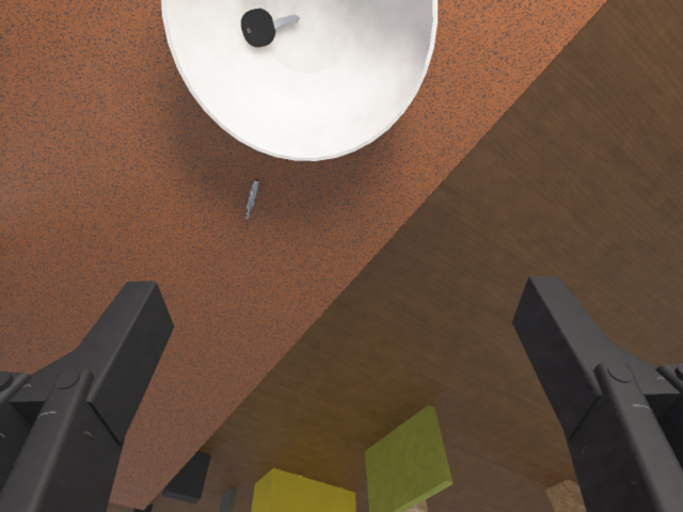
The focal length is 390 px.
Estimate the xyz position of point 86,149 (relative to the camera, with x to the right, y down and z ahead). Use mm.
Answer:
(-242, -101, 373)

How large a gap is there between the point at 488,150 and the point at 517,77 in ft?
3.140

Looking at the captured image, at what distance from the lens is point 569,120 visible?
1184 millimetres

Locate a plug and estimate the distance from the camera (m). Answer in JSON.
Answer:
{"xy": [252, 196], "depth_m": 0.398}

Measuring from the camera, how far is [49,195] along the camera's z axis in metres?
0.400

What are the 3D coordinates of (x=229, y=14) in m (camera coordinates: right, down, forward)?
(-0.086, -0.186, 0.303)

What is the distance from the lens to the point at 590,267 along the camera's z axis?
1518 mm

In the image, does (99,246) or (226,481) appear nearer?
(99,246)

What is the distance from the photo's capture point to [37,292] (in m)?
0.474

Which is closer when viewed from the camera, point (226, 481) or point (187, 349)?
point (187, 349)

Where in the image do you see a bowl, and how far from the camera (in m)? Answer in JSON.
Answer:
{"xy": [304, 69], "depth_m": 0.334}

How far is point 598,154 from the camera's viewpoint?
1.250 metres

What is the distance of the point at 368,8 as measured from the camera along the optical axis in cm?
30.6

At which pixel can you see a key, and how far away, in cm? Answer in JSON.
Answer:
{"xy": [263, 26], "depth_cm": 30.9}

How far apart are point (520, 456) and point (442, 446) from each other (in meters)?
0.824

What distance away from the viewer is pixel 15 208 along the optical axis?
0.408m

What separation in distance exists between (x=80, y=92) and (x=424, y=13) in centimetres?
29.5

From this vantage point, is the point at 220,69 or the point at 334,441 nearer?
the point at 220,69

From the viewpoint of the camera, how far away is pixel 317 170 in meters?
0.391

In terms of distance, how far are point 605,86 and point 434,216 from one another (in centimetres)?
60.4
